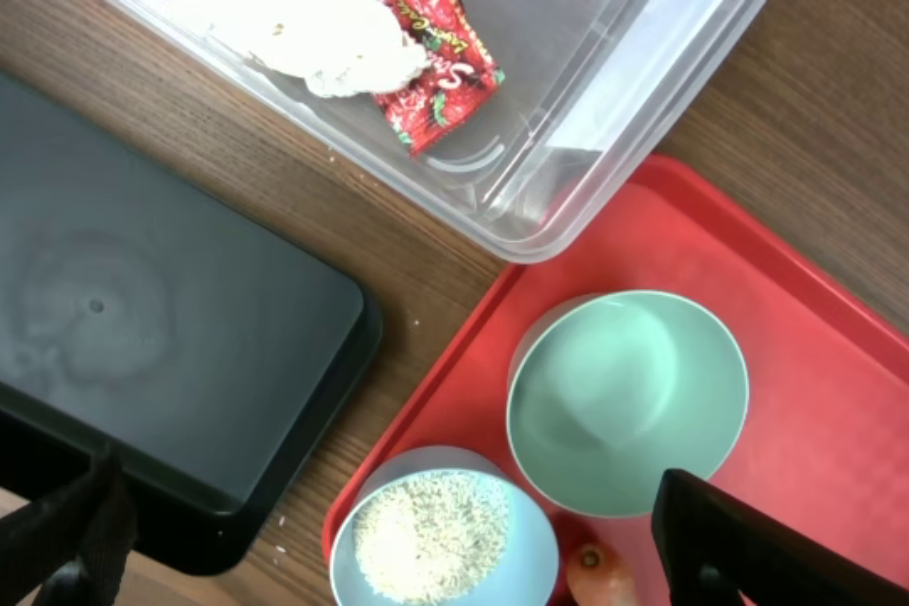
For the gripper to move toward the red wrapper, is the correct image-space direction up or down? Answer: up
Moving the red tray near x=827, y=465 horizontally to reach the bowl near x=630, y=371: right or left? Answer: left
Relative to the gripper, is the red wrapper on the right? Answer: yes
Would a straight-line move of 20 inches from the gripper's fingertips be enough to reach the black tray near x=86, y=313? Answer: yes
